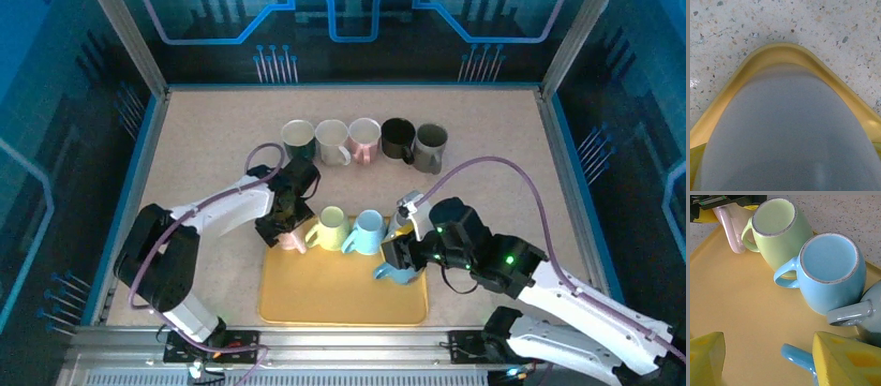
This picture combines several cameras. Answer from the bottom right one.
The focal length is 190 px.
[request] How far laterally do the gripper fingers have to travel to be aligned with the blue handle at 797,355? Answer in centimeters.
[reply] right 3
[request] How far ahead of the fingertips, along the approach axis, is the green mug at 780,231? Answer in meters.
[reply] 0.15
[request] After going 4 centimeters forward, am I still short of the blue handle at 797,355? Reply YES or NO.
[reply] YES.
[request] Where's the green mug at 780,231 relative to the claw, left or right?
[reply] right
